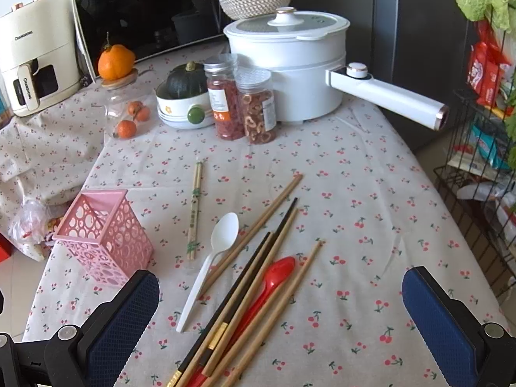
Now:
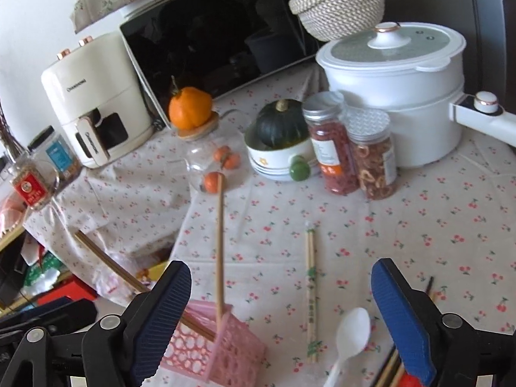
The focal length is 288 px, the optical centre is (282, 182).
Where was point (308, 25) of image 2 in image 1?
[224, 5]
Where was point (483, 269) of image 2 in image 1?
[343, 196]
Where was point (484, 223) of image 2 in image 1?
[348, 165]
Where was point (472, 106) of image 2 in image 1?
[344, 73]
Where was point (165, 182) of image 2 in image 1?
[83, 134]
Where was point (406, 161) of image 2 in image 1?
[286, 116]
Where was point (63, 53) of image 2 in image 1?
[17, 5]
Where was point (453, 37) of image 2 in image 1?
[339, 21]
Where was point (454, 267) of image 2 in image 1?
[316, 193]
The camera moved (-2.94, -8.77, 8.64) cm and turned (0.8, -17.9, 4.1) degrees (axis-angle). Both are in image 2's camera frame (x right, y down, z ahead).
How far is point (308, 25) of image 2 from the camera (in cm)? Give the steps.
Same point in image 1: (224, 5)
Lens distortion: too large to triangulate
Depth by eye ≈ 46.0 cm
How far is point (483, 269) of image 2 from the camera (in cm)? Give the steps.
Same point in image 1: (343, 196)
Lens distortion: too large to triangulate
Depth by eye ≈ 26.3 cm
